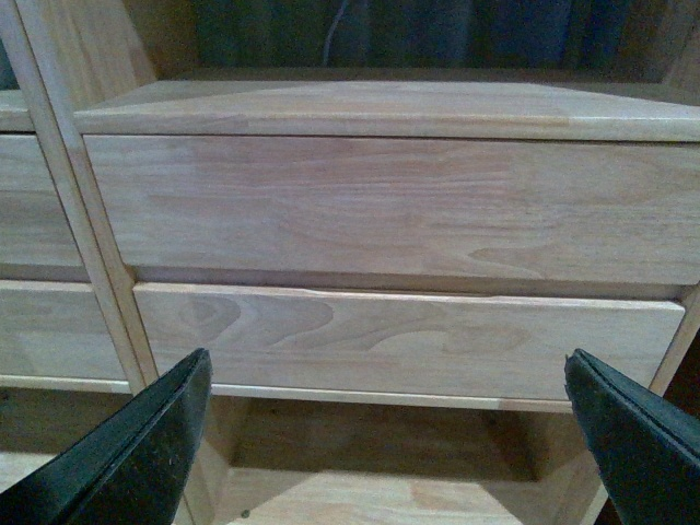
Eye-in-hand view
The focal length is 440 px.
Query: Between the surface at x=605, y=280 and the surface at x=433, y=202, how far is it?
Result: Somewhere around 7.2 inches.
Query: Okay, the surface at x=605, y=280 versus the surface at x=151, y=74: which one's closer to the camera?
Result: It looks like the surface at x=605, y=280 is nearer.
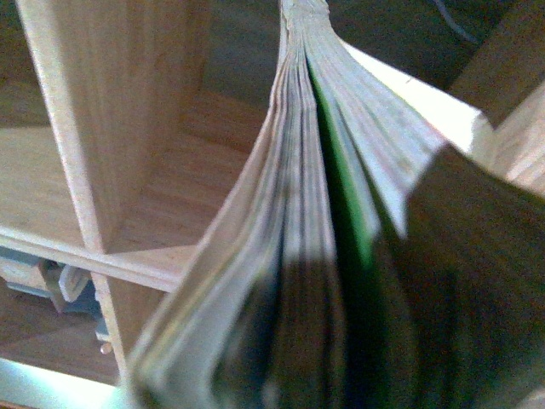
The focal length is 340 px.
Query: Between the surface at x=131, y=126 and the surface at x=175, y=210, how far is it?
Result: Somewhere around 4.0 inches.
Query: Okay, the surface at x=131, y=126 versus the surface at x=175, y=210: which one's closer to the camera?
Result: It looks like the surface at x=131, y=126 is nearer.
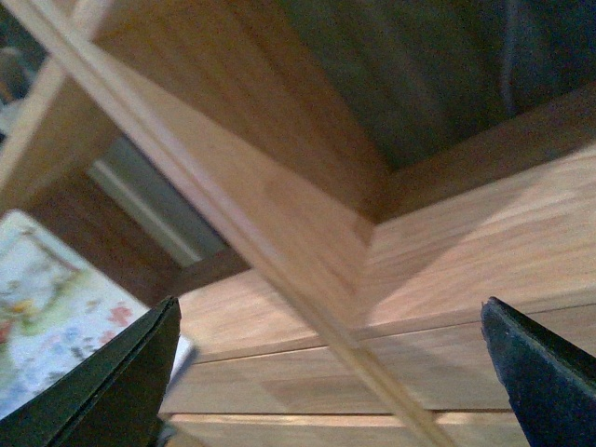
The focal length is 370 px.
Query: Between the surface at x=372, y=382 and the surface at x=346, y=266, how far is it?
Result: Somewhere around 5.0 inches.
